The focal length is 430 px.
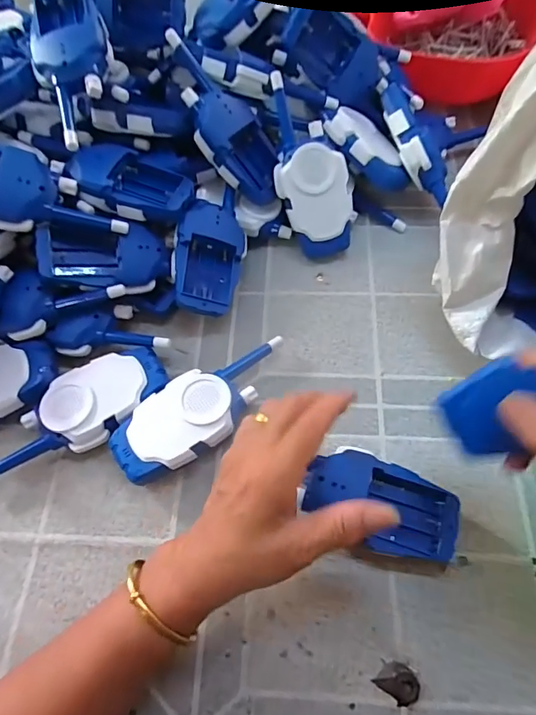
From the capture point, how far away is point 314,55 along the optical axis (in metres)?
0.422

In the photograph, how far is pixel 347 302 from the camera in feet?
1.390

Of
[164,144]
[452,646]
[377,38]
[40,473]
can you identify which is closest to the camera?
[452,646]

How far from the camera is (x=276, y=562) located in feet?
0.819

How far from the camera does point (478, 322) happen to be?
0.359 meters

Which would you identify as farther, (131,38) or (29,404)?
(131,38)

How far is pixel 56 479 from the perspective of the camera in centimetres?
36.0

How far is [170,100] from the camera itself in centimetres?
42.4

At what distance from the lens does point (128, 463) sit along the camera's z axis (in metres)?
0.336

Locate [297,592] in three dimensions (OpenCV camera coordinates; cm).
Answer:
(2.1, 17.1, 31.6)

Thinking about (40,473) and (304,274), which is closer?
(40,473)

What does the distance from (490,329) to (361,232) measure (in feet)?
0.538

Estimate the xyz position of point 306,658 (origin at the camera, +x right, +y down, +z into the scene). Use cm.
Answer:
(2.6, 20.6, 29.6)

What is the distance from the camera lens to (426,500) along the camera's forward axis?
1.054 feet

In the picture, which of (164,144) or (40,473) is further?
(164,144)

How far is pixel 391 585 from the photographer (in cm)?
31.4

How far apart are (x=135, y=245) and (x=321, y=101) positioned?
9.45 inches

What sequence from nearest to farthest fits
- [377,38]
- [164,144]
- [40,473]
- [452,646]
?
1. [452,646]
2. [40,473]
3. [164,144]
4. [377,38]

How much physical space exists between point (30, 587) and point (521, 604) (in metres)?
0.357

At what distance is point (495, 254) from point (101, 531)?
1.236ft

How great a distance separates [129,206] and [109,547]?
27.8 cm

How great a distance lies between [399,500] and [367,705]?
131mm

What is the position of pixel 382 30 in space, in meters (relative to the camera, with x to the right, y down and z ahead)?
(0.135, -0.384, 0.510)
